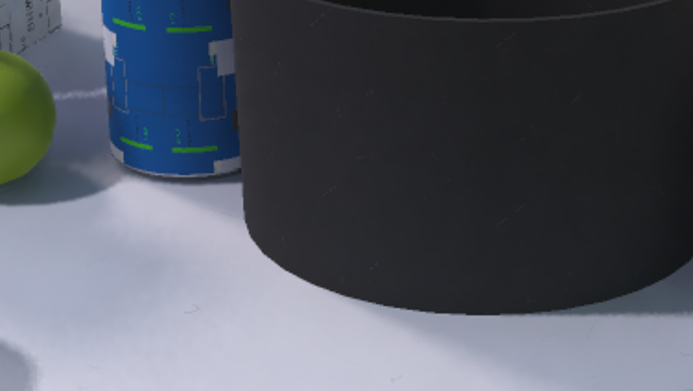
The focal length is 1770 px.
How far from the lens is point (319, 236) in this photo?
669 mm

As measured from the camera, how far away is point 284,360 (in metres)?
0.627

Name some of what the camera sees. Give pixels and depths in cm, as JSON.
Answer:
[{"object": "can", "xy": [170, 35], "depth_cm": 74.1}]

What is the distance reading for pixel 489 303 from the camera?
2.144 ft

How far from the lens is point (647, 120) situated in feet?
2.103

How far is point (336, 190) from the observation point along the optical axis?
654mm
